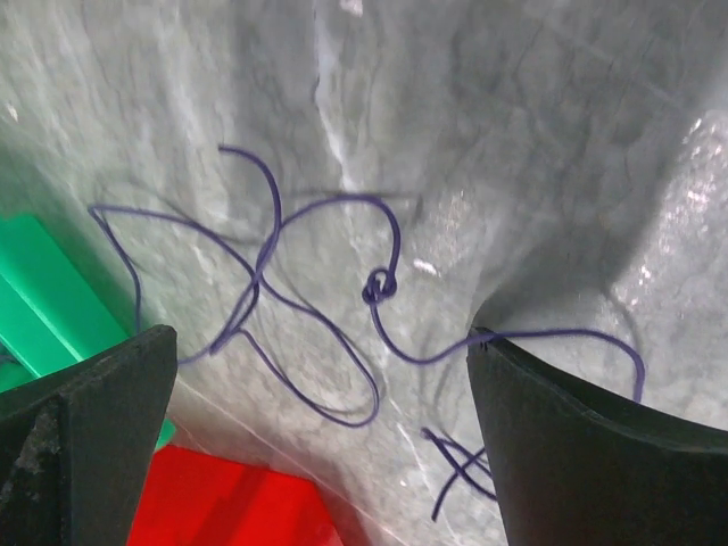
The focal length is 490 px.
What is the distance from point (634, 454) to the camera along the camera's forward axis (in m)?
0.065

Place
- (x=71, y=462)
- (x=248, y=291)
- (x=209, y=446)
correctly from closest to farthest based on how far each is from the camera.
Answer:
(x=71, y=462)
(x=248, y=291)
(x=209, y=446)

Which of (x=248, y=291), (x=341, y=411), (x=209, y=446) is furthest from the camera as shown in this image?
(x=209, y=446)

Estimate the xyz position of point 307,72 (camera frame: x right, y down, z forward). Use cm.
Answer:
(-1.4, -4.9, 12.0)

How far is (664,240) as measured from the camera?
0.116m

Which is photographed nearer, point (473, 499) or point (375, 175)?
point (375, 175)

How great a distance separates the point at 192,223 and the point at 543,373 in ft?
0.402

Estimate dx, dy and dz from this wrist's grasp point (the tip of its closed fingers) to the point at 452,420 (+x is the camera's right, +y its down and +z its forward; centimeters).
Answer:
(4.6, 3.7, 3.7)

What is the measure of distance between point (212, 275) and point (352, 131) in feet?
0.285

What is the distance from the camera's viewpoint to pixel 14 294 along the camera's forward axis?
17.1 centimetres

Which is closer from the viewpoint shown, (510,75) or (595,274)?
(510,75)

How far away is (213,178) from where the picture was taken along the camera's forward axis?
152 mm

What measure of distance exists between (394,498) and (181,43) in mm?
215

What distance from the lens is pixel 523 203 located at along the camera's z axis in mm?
122

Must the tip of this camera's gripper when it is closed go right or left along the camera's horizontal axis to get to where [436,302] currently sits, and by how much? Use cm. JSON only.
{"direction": "right", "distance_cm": 3.5}

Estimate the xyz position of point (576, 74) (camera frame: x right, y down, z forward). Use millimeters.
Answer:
(43, -40, 101)

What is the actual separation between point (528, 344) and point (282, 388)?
0.111 m

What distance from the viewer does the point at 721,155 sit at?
101 mm

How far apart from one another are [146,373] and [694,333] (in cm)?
13.8

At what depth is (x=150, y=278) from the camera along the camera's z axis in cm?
19.9

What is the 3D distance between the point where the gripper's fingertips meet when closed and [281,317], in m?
0.040

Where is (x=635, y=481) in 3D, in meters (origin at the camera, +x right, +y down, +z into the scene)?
(0.035, 0.027, 0.065)

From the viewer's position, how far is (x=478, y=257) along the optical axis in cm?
13.7

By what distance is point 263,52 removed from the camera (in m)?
0.121

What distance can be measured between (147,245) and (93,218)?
0.081ft

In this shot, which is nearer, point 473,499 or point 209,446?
point 473,499

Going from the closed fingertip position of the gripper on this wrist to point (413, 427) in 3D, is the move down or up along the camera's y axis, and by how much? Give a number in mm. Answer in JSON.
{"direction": "down", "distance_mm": 43}
